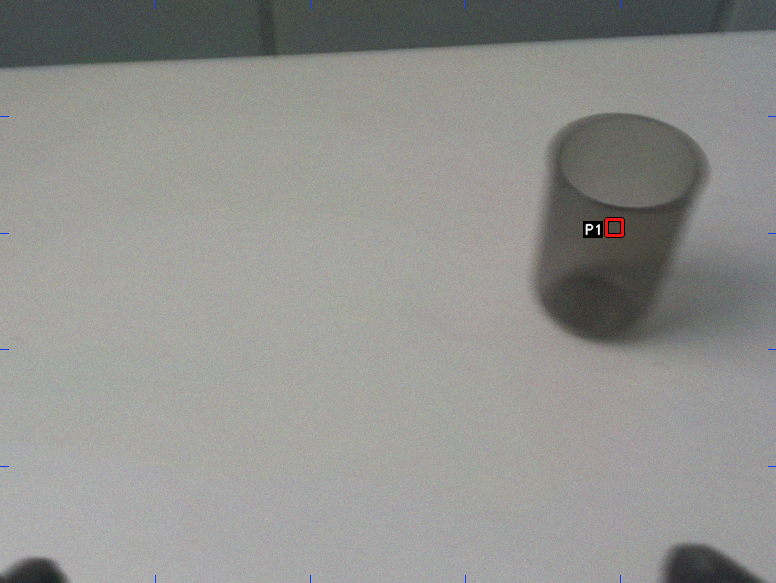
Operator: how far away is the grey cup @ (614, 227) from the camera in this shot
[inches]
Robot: I'd say 15.3in.
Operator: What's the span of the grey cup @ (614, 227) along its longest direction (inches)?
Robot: Approximately 5.0in.
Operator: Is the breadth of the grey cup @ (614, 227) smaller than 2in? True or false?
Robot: False
